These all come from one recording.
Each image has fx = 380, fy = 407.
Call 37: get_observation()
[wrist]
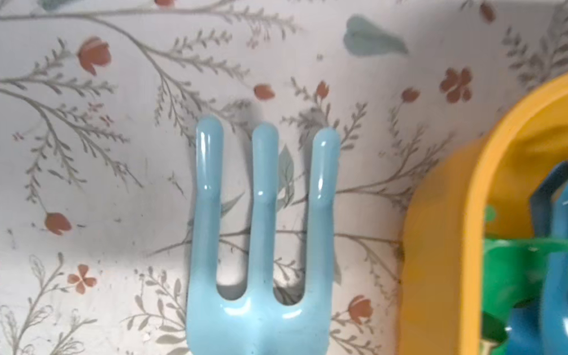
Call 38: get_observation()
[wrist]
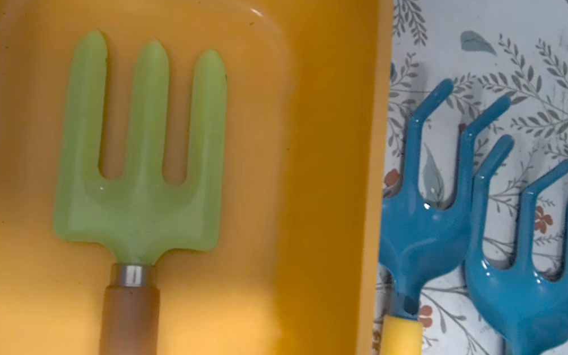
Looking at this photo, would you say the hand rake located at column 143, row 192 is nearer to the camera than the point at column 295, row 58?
Yes
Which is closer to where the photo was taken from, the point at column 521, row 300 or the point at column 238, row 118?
point at column 238, row 118
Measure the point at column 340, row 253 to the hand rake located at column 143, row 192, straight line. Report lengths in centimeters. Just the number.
8.5
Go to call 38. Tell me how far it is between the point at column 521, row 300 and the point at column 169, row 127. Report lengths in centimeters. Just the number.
19.7
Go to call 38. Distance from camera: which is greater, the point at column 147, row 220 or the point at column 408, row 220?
point at column 408, row 220
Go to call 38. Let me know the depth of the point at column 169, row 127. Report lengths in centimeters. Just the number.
17.3
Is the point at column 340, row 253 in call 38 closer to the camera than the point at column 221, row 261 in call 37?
Yes
